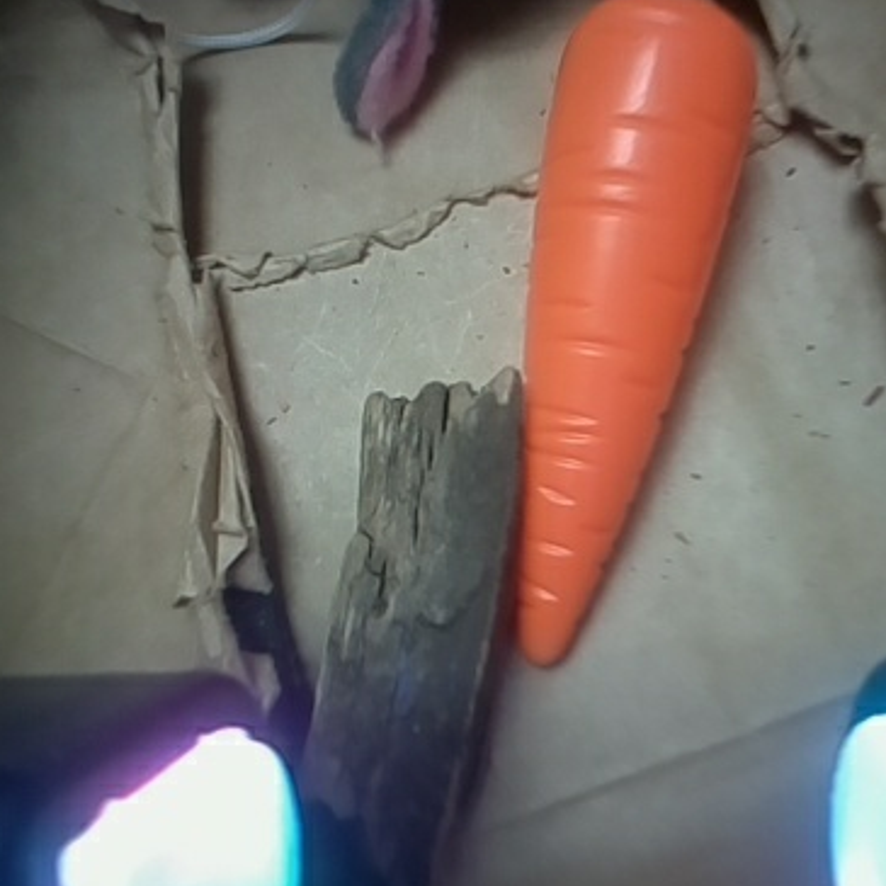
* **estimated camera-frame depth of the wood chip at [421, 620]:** 10.8 cm
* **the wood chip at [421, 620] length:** 6.6 cm
